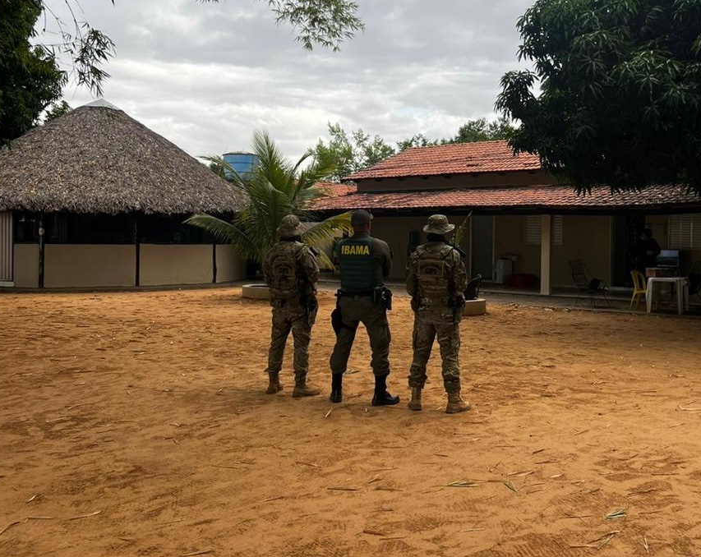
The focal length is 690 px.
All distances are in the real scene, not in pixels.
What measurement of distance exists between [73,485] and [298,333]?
2.57 metres

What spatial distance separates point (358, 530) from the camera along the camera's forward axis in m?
3.44

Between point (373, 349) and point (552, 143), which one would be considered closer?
point (373, 349)

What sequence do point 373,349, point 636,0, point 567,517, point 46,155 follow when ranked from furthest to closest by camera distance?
point 46,155
point 636,0
point 373,349
point 567,517

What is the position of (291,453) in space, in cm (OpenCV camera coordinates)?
(-40, 118, 468)

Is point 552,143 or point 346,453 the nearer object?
point 346,453

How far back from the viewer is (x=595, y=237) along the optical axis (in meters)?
16.8

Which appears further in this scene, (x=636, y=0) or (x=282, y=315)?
(x=636, y=0)

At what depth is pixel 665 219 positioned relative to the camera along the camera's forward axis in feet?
50.6

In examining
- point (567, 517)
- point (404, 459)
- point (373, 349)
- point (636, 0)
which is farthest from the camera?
point (636, 0)

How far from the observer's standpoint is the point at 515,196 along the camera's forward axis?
661 inches

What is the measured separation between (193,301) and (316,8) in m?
7.75

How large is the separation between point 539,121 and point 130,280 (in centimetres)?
1221

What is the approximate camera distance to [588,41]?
31.3 feet

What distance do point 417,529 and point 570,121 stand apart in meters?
8.50

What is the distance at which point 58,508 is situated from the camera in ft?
12.4

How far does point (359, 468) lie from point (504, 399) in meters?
2.27

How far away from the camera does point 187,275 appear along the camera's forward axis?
773 inches

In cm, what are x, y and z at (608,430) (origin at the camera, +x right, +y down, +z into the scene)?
(192, 113, 512)

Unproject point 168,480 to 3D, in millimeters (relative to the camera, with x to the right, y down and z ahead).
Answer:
(-1095, 1217, 4207)

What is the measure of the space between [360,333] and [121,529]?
276 inches

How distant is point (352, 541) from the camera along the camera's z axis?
3.32 meters

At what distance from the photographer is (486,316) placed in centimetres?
1252
